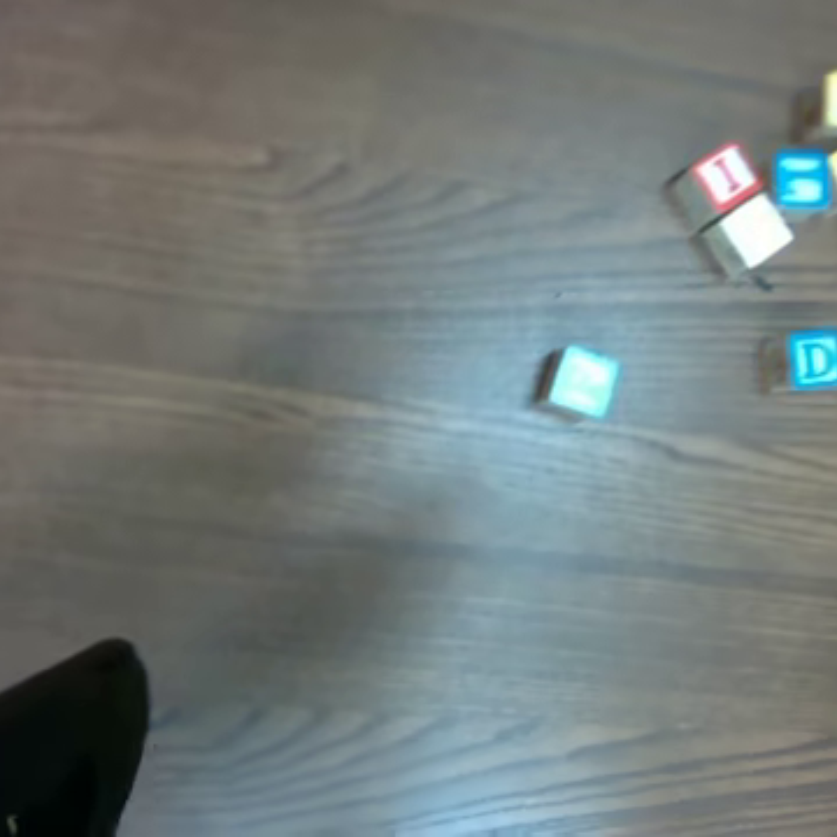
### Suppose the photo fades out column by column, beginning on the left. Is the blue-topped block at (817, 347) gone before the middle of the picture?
no

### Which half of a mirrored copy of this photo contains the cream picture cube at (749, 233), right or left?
left

